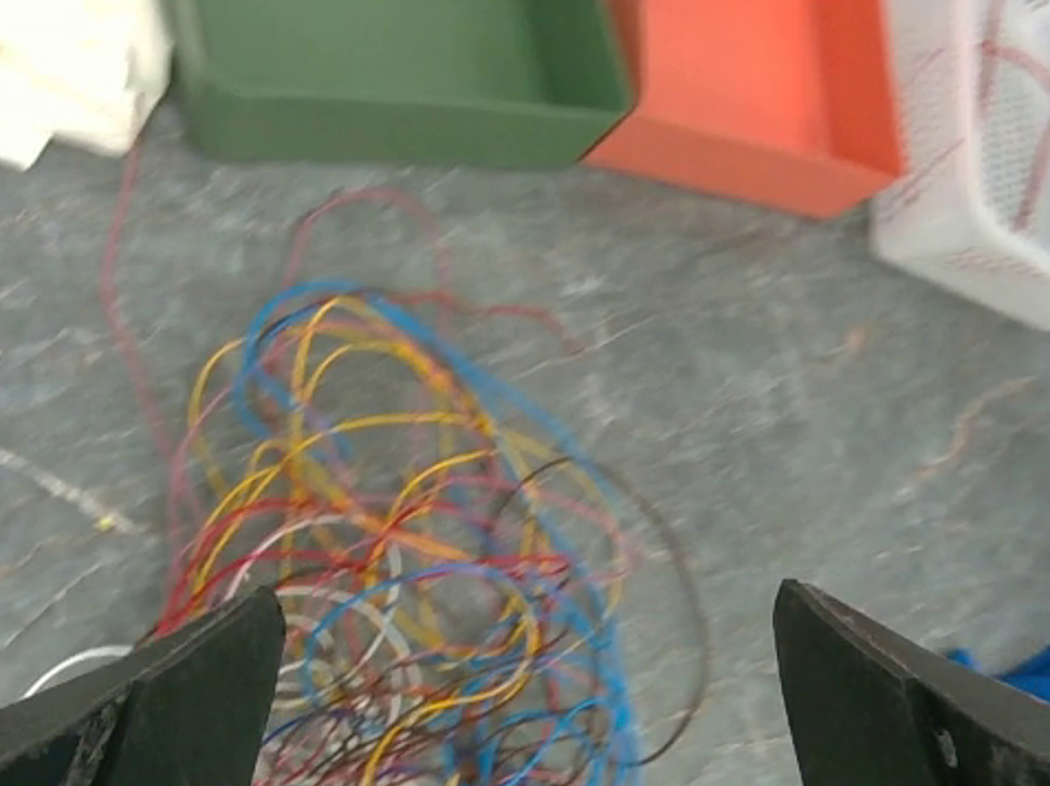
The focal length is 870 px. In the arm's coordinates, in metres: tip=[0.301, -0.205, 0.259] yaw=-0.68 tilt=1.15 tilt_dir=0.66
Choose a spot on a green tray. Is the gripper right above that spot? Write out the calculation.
Green tray: at (388, 67)
Spot straight below the gripper: (264, 658)
Error right in the picture ≈ 0.039 m
Error up in the picture ≈ 0.291 m
Picture right, in the arm's axes = (cos(yaw), sin(yaw)) = (cos(-0.68), sin(-0.68)) = (0.778, -0.629)
Picture up, in the arm's axes = (-sin(yaw), cos(yaw)) = (0.629, 0.778)
Move = error right × picture right + error up × picture up = 0.039 × (0.778, -0.629) + 0.291 × (0.629, 0.778) = (0.213, 0.202) m
New position = tip + move = (0.301, -0.205) + (0.213, 0.202) = (0.514, -0.003) m
Length of the move = √(0.213² + 0.202²) = 0.294 m
Lined up (within 0.02 m)? 0.294 ≥ 0.02, so no
